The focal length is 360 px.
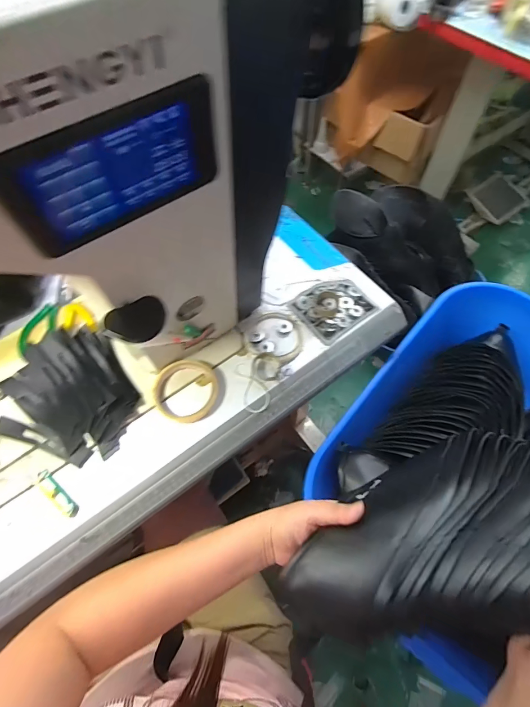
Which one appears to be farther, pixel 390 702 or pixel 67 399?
pixel 390 702

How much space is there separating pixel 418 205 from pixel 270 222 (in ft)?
3.772

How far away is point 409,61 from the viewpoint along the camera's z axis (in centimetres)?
124.7

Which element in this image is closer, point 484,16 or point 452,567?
point 452,567

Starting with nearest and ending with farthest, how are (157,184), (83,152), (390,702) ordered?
1. (83,152)
2. (157,184)
3. (390,702)

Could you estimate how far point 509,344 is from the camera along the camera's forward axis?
711 millimetres

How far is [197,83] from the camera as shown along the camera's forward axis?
0.224 metres

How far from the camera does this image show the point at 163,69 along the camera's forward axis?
204 mm

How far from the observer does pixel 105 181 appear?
239mm

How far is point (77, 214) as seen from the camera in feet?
0.803

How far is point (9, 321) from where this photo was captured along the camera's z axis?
567 mm

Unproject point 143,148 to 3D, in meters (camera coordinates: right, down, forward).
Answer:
(-0.079, -0.134, 0.235)

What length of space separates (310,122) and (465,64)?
0.637 metres

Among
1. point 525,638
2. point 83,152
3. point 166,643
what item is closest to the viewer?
point 83,152

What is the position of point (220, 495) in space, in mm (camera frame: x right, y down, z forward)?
(-135, 433, 1094)

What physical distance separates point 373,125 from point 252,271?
1.289 metres

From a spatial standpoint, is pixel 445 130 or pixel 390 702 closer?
pixel 390 702

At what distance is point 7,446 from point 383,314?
579 mm

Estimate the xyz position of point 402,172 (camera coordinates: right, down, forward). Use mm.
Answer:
(585, -770, 1527)

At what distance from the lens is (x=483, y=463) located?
32.7 cm

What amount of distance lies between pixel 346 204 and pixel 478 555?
4.283 ft

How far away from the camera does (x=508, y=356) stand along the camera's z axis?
0.694 meters

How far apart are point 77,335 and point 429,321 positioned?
0.598 metres
